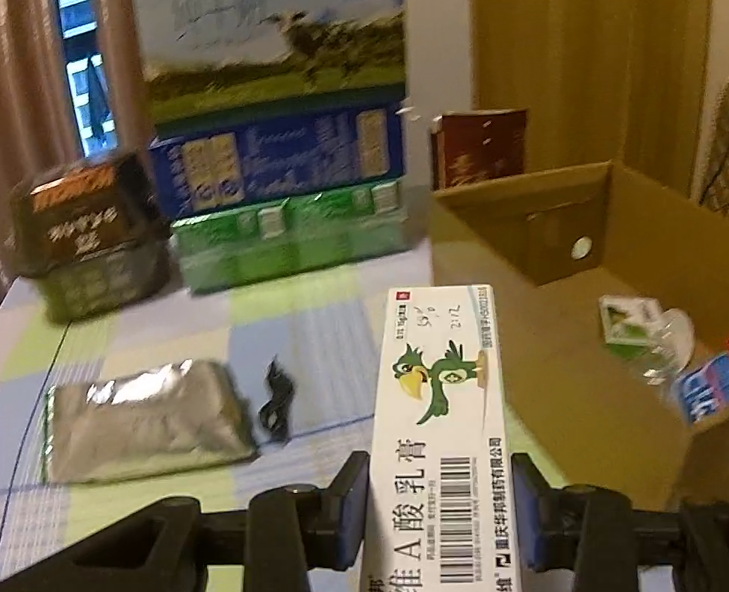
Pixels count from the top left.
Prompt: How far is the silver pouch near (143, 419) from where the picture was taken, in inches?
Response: 16.0 in

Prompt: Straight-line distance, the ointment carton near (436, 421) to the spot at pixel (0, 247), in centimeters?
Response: 168.0 cm

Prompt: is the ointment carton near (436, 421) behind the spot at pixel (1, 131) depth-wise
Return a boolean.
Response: false

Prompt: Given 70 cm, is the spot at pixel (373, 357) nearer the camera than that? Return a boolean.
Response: true

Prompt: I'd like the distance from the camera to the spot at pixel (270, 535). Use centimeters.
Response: 8.3 cm

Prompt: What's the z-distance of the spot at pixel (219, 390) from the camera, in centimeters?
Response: 43.2 cm

